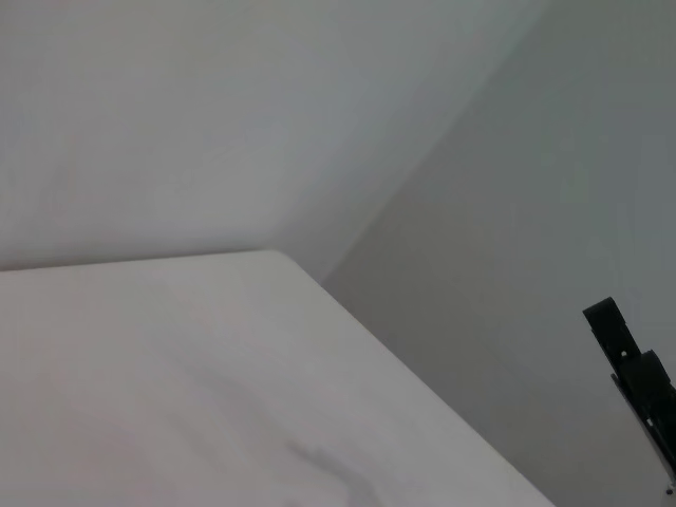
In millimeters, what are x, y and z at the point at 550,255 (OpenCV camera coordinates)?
(301, -2, 885)

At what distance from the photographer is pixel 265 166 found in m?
0.641

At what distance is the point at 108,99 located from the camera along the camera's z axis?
0.425 meters

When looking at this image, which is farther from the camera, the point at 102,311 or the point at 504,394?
the point at 504,394

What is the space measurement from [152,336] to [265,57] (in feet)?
0.781

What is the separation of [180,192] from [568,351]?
0.590 meters

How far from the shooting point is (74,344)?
443mm

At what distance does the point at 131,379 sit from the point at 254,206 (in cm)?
27.9

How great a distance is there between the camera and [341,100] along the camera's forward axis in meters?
0.655

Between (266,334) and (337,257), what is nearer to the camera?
(266,334)

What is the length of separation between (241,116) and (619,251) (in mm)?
557

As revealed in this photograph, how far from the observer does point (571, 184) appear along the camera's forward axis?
865mm

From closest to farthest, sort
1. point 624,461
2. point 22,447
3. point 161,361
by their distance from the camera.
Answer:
point 22,447 < point 161,361 < point 624,461

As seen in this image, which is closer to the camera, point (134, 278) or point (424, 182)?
point (134, 278)

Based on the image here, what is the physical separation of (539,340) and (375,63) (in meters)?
0.470

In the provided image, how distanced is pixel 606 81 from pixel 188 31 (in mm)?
607

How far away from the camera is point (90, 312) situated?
1.582 feet

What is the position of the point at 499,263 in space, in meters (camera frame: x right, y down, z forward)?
(0.238, 0.010, 0.914)

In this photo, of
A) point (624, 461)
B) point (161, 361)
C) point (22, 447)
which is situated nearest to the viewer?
point (22, 447)

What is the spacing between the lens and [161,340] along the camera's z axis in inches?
20.04

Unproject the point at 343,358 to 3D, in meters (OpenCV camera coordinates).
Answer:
(0.014, 0.110, 0.690)

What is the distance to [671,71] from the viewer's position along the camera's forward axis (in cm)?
80.5

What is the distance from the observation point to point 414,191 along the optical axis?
952 millimetres
